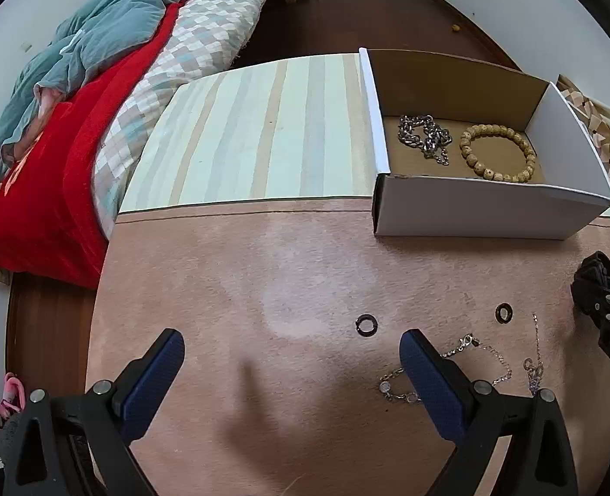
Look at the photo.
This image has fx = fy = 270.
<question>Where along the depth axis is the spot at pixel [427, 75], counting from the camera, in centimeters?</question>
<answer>16.2</answer>
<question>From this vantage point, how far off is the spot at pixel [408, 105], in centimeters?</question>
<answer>19.5</answer>
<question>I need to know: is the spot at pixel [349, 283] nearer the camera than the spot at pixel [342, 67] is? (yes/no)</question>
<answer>Yes</answer>
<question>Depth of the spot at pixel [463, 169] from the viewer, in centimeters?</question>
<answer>18.2</answer>
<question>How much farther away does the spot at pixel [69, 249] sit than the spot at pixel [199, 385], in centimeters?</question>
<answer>13.5</answer>
